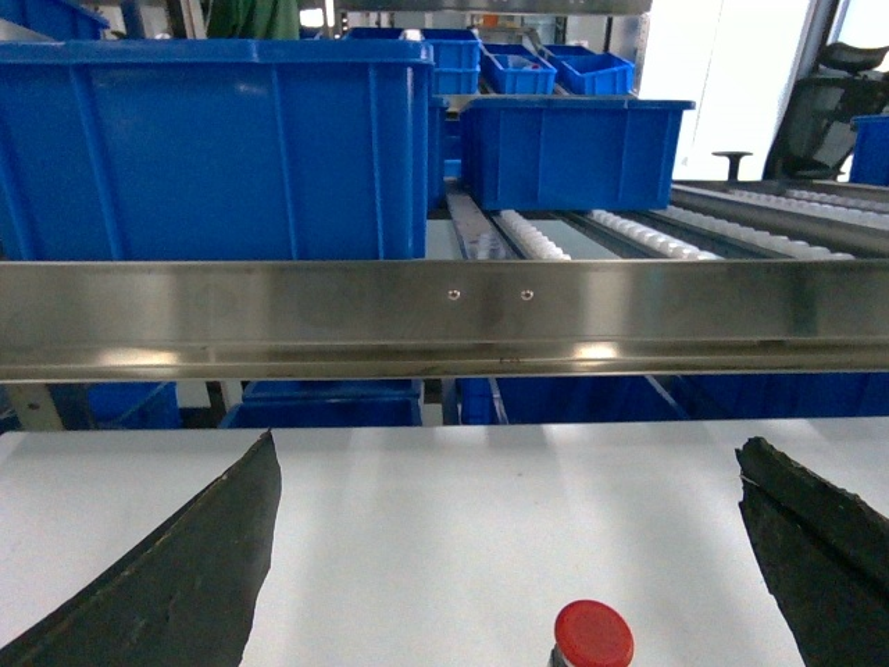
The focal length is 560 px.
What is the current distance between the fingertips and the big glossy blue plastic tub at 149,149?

About 0.404 m

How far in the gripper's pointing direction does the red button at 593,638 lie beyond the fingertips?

About 0.079 m

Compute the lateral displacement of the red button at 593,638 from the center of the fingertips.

0.057 m right

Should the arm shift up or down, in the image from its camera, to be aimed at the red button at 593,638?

Down

